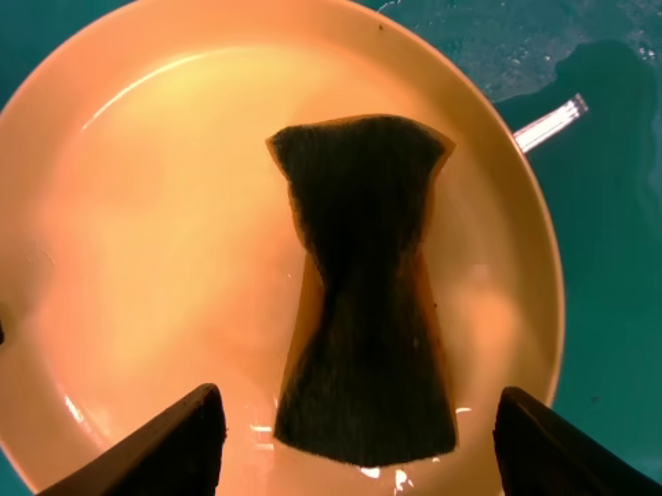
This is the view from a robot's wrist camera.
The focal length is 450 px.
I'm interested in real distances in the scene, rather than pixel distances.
distance from the spot at x=326, y=88 to the spot at x=499, y=367 is roughly 10.2 centimetres
distance from the spot at x=167, y=230 to the spot at x=419, y=295 is roughly 8.8 centimetres
distance from the spot at x=283, y=283 to the spot at x=286, y=423 is roughly 4.4 centimetres
